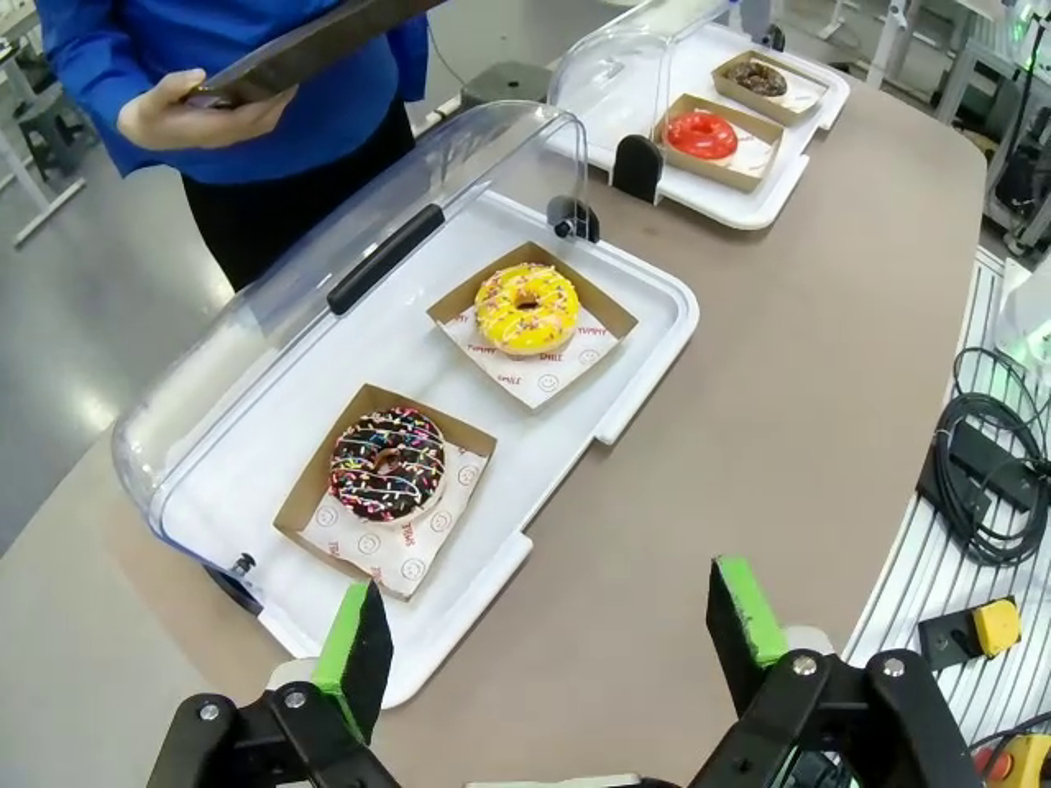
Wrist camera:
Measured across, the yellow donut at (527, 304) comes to 90mm.
